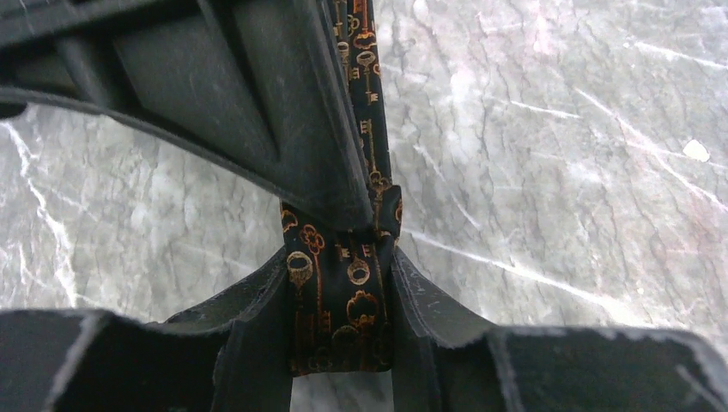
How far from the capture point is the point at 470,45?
182mm

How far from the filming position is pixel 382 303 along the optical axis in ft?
0.377

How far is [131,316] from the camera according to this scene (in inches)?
6.18

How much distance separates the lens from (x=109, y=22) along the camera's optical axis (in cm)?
8.8

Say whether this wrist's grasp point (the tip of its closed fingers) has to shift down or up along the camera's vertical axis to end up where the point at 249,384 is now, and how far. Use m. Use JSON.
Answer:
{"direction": "down", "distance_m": 0.017}

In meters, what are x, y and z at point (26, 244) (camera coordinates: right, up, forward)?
(-0.153, -0.016, 0.167)

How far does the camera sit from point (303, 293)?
0.114 m

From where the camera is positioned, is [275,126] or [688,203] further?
[688,203]

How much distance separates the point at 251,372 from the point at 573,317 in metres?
0.126

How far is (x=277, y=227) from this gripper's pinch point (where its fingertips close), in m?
0.034

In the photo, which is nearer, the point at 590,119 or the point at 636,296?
the point at 636,296

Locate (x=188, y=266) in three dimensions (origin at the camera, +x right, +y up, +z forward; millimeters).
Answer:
(-75, -25, 159)

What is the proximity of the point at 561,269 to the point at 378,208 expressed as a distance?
80 mm

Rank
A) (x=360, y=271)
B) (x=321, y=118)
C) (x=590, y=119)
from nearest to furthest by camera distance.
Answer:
(x=321, y=118) → (x=360, y=271) → (x=590, y=119)

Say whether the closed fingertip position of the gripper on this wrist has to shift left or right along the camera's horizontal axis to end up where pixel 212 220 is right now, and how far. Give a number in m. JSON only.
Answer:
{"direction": "left", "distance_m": 0.061}

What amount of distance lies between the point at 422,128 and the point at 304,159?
3.33 inches

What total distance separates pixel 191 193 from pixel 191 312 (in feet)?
0.339

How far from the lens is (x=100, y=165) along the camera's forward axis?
176 millimetres

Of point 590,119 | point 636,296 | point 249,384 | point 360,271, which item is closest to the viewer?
point 249,384

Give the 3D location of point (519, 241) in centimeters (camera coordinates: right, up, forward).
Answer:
(6.5, -1.4, 15.3)

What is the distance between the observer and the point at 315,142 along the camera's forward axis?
10.0 centimetres

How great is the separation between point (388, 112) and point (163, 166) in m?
0.109

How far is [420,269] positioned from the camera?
0.152 metres

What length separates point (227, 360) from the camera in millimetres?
59

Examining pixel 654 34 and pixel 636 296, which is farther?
pixel 654 34

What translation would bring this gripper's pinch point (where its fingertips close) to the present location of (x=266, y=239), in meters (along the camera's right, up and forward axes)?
(-0.036, 0.004, 0.011)

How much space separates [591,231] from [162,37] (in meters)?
0.165
